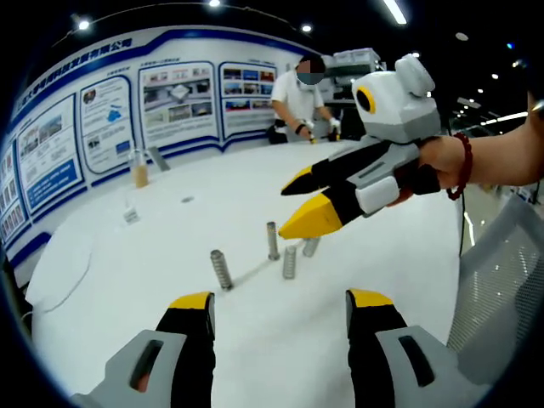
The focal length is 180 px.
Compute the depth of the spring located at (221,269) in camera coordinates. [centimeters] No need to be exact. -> In this image, the depth of the spring located at (221,269) is roughly 19 cm.
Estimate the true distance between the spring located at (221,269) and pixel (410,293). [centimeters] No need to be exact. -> Going straight from the spring located at (221,269) to pixel (410,293) covers 23 cm.
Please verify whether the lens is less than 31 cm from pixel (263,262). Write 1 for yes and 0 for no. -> 1
